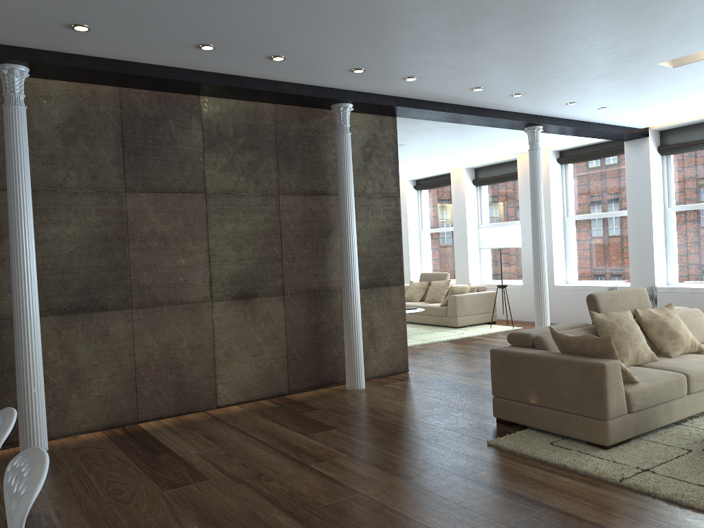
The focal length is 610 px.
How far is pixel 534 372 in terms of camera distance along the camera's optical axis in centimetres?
439

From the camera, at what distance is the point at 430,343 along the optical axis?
29.6 feet

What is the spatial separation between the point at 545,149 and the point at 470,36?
6.34 m

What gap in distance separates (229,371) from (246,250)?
3.79 ft

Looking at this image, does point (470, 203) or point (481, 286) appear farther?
point (470, 203)

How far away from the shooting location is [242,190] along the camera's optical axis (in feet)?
19.2

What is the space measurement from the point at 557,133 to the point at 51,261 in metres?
6.48

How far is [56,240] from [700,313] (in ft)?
19.1

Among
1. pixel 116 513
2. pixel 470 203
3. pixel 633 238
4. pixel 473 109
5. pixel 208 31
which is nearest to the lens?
pixel 116 513

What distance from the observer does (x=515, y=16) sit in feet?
14.2

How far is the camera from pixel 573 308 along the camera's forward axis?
402 inches

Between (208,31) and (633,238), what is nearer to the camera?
(208,31)

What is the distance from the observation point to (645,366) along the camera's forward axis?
4784 mm

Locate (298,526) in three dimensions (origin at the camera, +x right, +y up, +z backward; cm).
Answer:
(-27, -133, -309)

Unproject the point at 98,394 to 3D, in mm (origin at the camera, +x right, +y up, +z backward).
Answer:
(-2116, -1088, -5092)

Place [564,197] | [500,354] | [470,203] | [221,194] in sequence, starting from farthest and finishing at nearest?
[470,203] > [564,197] > [221,194] > [500,354]

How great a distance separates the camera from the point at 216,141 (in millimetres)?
5708

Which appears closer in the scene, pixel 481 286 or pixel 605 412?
pixel 605 412

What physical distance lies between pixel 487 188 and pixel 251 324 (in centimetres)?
759

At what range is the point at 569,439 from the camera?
13.8ft

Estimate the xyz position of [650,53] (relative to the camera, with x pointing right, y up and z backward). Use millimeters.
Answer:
(2608, 1840, -5323)

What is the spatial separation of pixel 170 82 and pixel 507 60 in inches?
115

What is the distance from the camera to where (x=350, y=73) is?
17.9 ft
